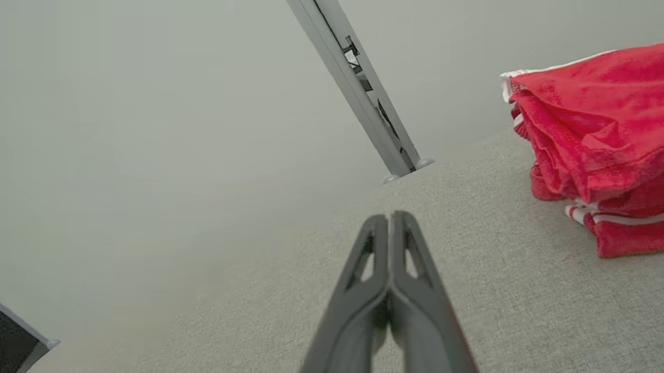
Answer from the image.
[INFO] the surface at 41,202 depth beyond the surface at 168,353: 48.7 centimetres.
[INFO] deeper object, the surface at 162,230 vs the surface at 107,356: The surface at 162,230.
[INFO] the surface at 598,319 z distance from camera: 20.7 centimetres.
[INFO] the surface at 75,216 observed depth: 93.1 centimetres.
[INFO] the surface at 163,276 range from camera: 98.4 centimetres.
